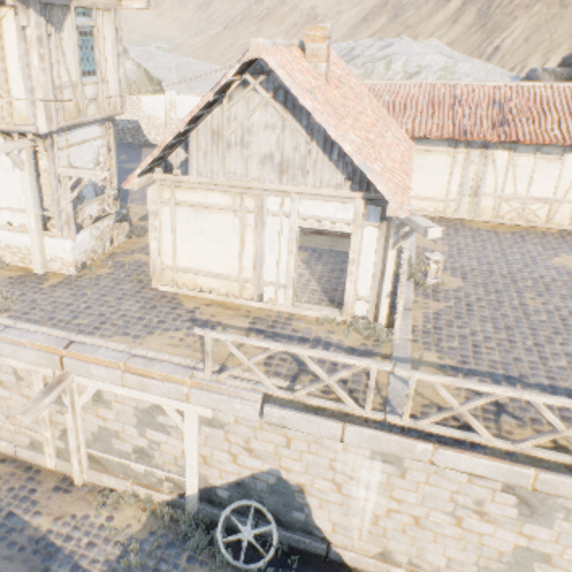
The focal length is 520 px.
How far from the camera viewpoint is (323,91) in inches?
445

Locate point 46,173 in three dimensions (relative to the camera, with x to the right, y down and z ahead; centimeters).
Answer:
(-644, -302, 1288)

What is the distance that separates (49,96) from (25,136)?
1.45 meters

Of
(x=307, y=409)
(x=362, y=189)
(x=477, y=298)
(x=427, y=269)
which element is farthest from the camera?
(x=477, y=298)

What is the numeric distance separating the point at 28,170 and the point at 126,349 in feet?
18.9

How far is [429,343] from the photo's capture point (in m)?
11.9

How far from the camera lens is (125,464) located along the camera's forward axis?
36.7 feet

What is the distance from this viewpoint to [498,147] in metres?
18.9

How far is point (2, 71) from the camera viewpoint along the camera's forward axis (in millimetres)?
11279

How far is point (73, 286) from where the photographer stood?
43.1 ft

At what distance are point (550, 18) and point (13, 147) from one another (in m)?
52.2

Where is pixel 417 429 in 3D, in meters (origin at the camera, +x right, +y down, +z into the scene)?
(2.13, 2.39, 9.35)

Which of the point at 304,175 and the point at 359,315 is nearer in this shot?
the point at 304,175

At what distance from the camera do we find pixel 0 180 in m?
13.3

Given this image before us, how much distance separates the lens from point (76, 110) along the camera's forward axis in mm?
12859

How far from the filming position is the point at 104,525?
1060 cm

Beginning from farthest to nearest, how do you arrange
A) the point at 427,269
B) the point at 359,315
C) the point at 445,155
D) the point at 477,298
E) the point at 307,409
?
1. the point at 445,155
2. the point at 477,298
3. the point at 359,315
4. the point at 427,269
5. the point at 307,409

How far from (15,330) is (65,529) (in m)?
4.31

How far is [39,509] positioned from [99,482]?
1363 mm

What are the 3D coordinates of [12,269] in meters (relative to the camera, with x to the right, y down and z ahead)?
(-7.93, -0.49, 13.87)

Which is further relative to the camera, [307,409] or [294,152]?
[294,152]

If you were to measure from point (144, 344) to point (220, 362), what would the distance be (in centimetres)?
176

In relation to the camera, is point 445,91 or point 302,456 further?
point 445,91
